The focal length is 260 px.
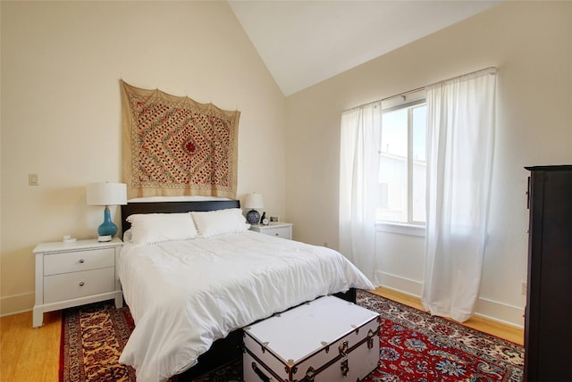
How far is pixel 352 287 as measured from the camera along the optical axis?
88.7 inches

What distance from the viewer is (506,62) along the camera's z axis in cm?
220

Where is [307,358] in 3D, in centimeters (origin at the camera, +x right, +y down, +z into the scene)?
(10, 80, 123)

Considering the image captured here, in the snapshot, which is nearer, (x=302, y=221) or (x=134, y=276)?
(x=134, y=276)

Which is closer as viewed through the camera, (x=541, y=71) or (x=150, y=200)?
(x=541, y=71)

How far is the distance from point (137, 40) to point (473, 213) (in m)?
3.99

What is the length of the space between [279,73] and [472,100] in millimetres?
2788

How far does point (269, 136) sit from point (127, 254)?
2.72 meters

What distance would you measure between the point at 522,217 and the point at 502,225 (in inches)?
5.9

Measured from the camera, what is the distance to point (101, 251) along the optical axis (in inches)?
96.6

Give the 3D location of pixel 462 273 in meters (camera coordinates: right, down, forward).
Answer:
(1.62, 0.76, 2.38)

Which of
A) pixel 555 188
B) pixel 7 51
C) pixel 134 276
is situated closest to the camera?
pixel 555 188

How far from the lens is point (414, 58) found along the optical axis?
2801 millimetres

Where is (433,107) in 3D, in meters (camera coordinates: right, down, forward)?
(1.47, -0.83, 2.59)

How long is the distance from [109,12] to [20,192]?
6.90 ft

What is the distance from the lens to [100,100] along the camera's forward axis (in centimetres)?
282

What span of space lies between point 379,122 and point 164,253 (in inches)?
105

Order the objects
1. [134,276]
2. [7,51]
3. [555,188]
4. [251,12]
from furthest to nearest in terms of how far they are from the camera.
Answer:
[251,12], [7,51], [134,276], [555,188]

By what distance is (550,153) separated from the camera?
78.8 inches

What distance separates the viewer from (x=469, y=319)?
232 centimetres

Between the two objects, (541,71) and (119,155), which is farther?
(119,155)

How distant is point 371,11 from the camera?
274cm

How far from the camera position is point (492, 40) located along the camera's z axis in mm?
2266
